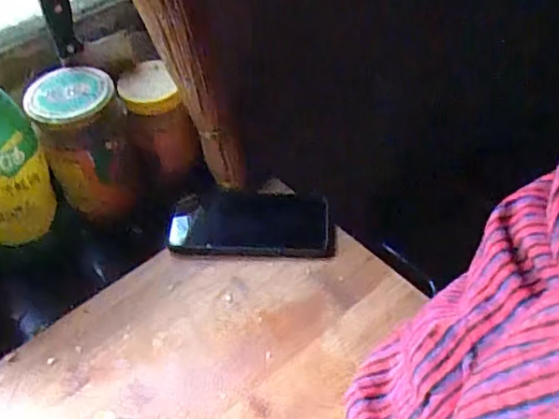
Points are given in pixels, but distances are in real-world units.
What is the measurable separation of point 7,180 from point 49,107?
0.078 m

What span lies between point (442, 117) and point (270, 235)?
224mm

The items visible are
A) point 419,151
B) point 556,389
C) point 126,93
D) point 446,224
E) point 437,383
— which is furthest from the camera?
point 126,93

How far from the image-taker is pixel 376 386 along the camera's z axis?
14.49 inches

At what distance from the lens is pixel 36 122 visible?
550 millimetres

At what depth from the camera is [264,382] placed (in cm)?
51.4

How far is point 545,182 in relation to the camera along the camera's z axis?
1.228ft

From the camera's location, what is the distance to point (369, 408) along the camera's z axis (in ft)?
1.164

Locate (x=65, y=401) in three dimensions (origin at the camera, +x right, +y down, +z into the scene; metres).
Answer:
(-0.183, 0.164, 0.506)

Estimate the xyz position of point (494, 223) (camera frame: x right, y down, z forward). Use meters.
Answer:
(0.133, 0.008, 0.367)

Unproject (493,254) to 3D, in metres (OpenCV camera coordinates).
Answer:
(0.124, 0.026, 0.345)

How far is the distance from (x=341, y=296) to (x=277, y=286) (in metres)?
0.062

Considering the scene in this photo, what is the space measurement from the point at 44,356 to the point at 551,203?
443 mm

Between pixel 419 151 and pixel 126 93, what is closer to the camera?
pixel 419 151

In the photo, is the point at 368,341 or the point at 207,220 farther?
the point at 207,220

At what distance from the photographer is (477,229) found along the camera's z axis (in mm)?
537

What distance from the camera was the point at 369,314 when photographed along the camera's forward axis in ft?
1.803

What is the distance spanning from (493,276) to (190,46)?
14.33 inches

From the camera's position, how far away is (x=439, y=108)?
439 mm

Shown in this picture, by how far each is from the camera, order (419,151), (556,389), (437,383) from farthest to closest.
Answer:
(419,151)
(437,383)
(556,389)

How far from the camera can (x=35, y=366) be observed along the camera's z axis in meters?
0.533

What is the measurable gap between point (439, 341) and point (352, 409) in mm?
67
